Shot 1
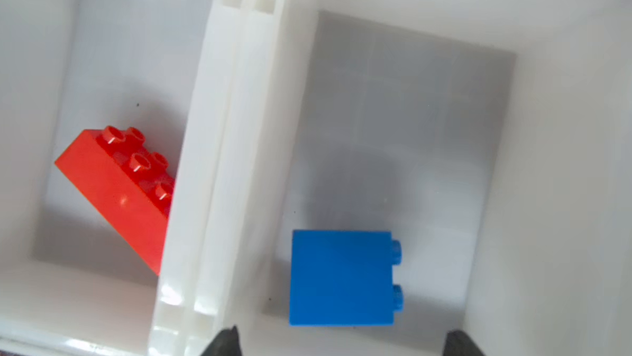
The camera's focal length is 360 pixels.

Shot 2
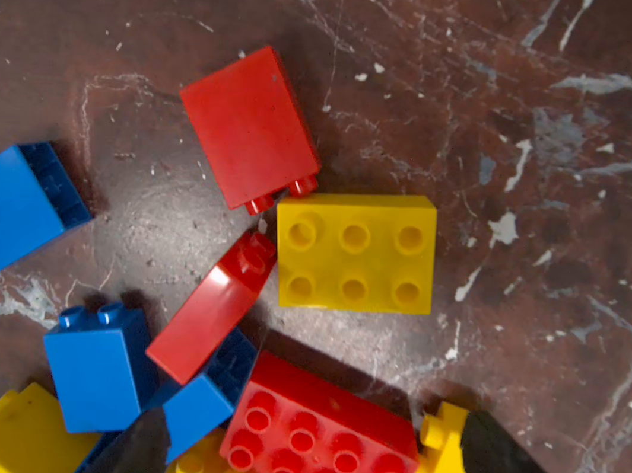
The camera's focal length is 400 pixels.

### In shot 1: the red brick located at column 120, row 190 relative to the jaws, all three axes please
8.9 cm to the left, 0.3 cm up and 6.5 cm forward to get there.

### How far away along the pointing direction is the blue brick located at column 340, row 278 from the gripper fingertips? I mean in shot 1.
About 4.5 cm along the axis.

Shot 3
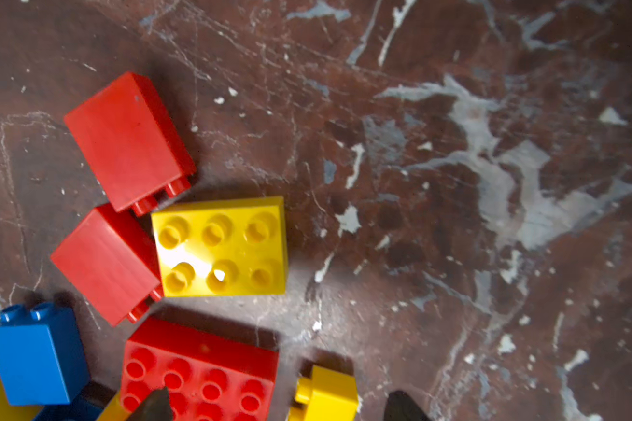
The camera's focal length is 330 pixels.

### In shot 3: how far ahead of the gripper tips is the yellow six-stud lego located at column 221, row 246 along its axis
Approximately 4.0 cm.

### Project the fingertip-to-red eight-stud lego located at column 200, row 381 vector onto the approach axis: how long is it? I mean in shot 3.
Looks like 3.2 cm.

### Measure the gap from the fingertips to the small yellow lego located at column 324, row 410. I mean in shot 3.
The gap is 5.3 cm.

